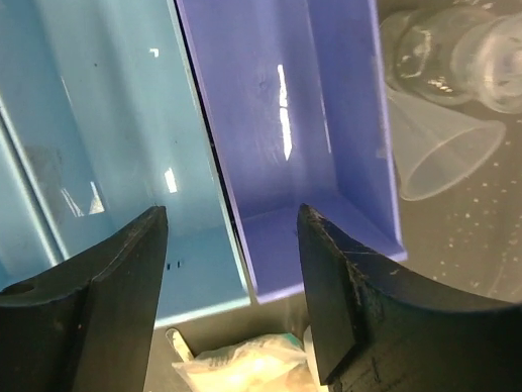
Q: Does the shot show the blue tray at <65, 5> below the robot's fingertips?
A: No
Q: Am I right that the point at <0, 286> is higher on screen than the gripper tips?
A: No
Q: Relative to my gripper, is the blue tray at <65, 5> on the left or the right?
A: Left
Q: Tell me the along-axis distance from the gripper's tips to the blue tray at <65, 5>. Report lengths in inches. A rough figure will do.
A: 4 inches
